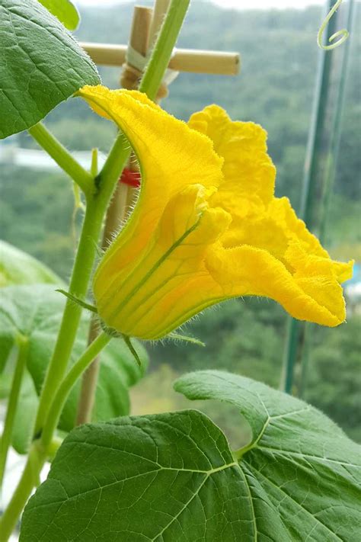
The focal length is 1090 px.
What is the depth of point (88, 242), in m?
0.490
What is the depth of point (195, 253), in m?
0.435
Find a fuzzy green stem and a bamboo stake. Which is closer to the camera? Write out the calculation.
Fuzzy green stem: pixel (78, 284), depth ≈ 49.7 cm
Bamboo stake: pixel (113, 226), depth ≈ 54.8 cm
Compare the depths: 49.7 < 54.8
Closer to the camera: fuzzy green stem
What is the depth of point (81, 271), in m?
0.496
